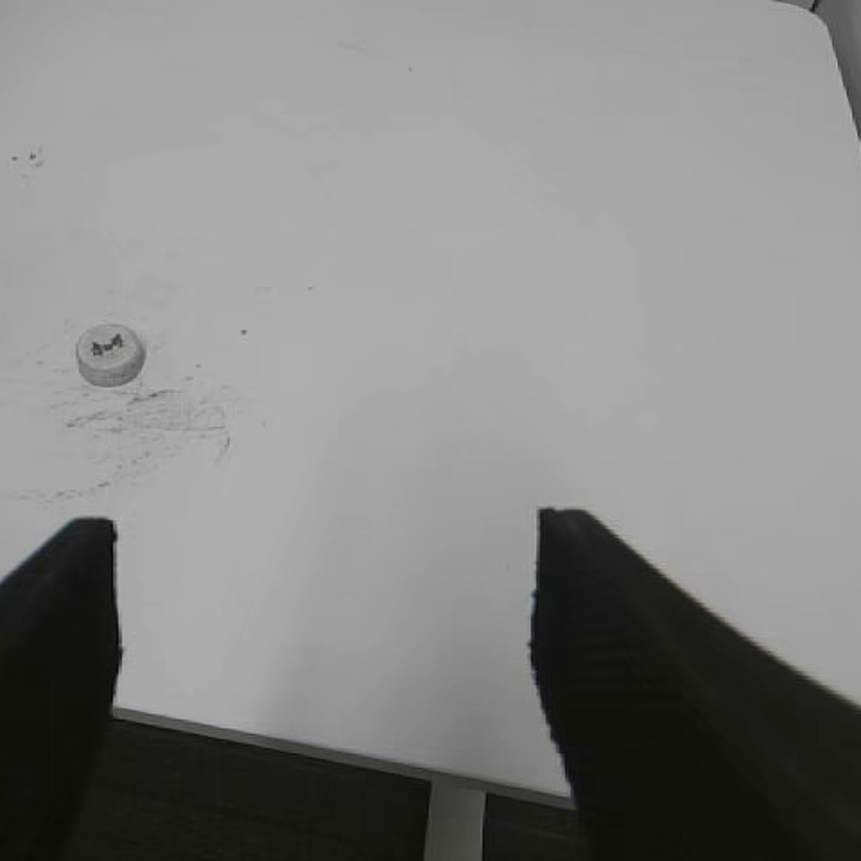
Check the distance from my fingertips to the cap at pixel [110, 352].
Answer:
0.319 metres
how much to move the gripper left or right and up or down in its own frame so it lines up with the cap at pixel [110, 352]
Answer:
left by 0.100 metres / down by 0.080 metres
